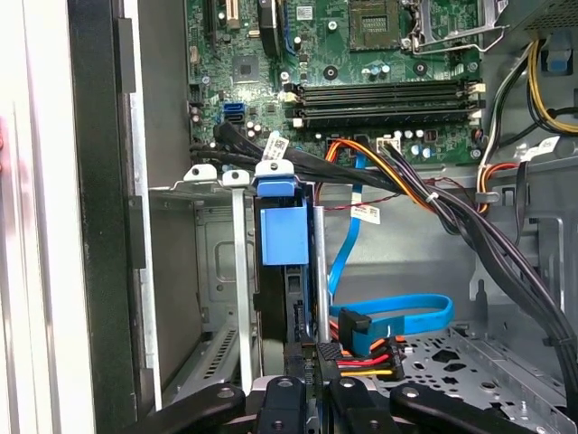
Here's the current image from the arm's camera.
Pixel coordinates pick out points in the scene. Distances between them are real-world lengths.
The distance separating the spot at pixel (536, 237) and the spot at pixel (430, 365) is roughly 0.13 metres.
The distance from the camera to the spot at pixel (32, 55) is 0.33 metres.
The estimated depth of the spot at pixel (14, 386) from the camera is 0.33 metres.
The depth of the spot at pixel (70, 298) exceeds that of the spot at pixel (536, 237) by 0.06 metres.
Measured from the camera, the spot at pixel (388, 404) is 0.11 metres away.
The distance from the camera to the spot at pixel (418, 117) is 0.28 metres.
